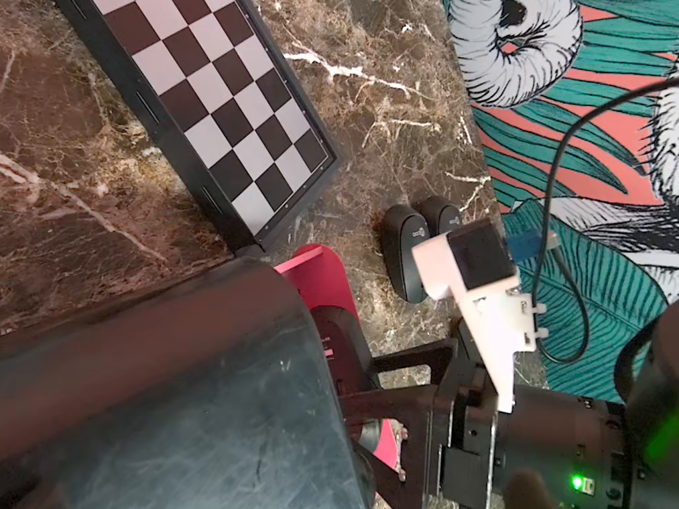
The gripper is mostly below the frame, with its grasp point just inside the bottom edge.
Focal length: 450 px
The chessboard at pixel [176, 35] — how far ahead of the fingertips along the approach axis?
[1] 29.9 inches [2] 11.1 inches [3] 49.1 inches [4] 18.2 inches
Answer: 2
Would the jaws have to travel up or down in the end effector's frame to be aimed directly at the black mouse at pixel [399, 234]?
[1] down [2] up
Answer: 1
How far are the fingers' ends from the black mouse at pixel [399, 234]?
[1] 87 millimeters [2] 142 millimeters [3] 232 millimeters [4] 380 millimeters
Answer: 4
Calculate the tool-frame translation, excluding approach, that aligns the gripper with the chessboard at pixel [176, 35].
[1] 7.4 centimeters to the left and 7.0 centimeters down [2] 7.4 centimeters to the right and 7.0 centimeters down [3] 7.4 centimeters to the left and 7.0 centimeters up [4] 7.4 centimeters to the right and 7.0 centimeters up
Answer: 3
